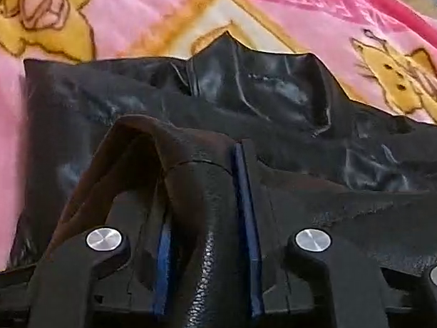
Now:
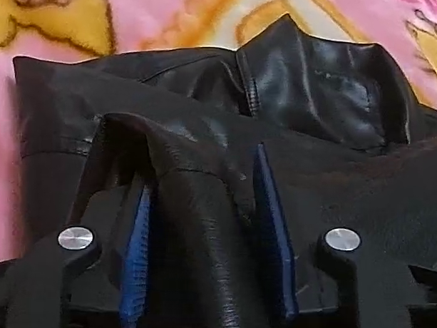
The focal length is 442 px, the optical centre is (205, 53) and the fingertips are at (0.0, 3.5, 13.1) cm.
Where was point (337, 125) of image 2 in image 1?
[271, 114]
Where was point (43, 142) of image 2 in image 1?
[43, 101]
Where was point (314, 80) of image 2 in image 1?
[250, 80]
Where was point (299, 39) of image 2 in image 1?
[235, 49]
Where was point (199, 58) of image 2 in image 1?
[156, 61]
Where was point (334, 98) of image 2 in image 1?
[270, 95]
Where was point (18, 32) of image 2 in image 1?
[26, 47]
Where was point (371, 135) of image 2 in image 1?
[302, 122]
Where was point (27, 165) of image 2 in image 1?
[32, 122]
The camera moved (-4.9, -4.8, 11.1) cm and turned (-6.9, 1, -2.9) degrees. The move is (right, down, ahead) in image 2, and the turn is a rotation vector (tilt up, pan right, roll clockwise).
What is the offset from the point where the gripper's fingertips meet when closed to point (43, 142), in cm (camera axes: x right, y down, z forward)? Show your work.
In image 1: (43, 101)
Lens distortion: significant, but it mostly cancels in the depth
With the camera's turn undone = (43, 101) rotated by (6.9, -1, 2.9) degrees = (34, 39)
Parallax in y = 39 − 142 = -103 px
Pixels from centre = 39 − 53 = -14 px
Depth = (focal length × move down − pixels from centre × move ahead) / parallax = (442 × (-4.8) − (-14) × 11.1) / (-103) = (-2121.6 − (-155.4)) / (-103) = -1966.2 / (-103) = 19.1 cm
Right of the camera ≈ -7.4 cm
Down from the camera ≈ 4.1 cm
From the fingertips = (right, down, depth) − fingertips = (-7.4, 4.1, 19.1) − (0.0, 3.5, 13.1) = (-7.4, 0.6, 6.0) cm
Between the fingers? no
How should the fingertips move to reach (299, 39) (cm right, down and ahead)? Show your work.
In image 1: (235, 49)
Lens distortion: small
With the camera's turn undone = (235, 49) rotated by (6.9, -1, 2.9) degrees = (229, -3)
Parallax in x = 229 − 299 = -70 px
Pixels from centre = 229 − 205 = 24 px
Depth = (focal length × move right − pixels from centre × move ahead) / parallax = (442 × (-4.9) − 24 × 11.1) / (-70) = (-2165.8 − 266.4) / (-70) = -2432.2 / (-70) = 34.7 cm
Right of the camera = (x − centre x) × depth / focal length = (299 − 205) × 34.7 / 442 = 7.4 cm
Down from the camera = (y − centre y) × depth / focal length = (39 − 53) × 34.7 / 442 = -1.1 cm
From the fingertips = (right, down, depth) − fingertips = (7.4, -1.1, 34.7) − (0.0, 3.5, 13.1) = (7.4, -4.6, 21.6) cm
Between the fingers? no
